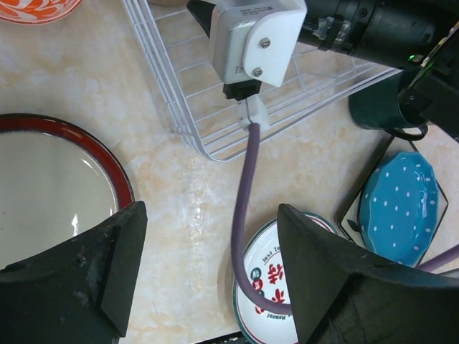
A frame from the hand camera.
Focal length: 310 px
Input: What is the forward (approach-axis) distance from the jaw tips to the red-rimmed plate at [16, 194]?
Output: ~0.096 meters.
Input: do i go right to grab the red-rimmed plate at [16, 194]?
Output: No.
